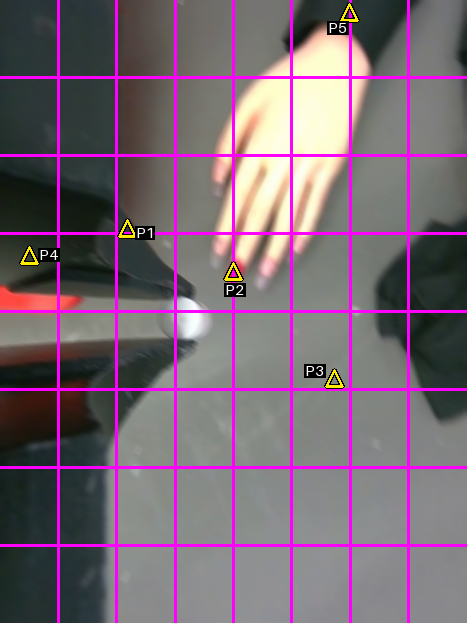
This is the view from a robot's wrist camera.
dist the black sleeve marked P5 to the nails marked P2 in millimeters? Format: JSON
{"estimate_mm": 188}

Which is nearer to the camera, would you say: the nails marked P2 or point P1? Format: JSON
{"estimate": "point P1"}

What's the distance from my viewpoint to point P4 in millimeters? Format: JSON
{"estimate_mm": 65}

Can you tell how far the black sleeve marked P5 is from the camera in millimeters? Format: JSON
{"estimate_mm": 247}

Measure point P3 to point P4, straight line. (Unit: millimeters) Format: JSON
{"estimate_mm": 281}

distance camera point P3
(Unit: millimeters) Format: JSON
{"estimate_mm": 312}

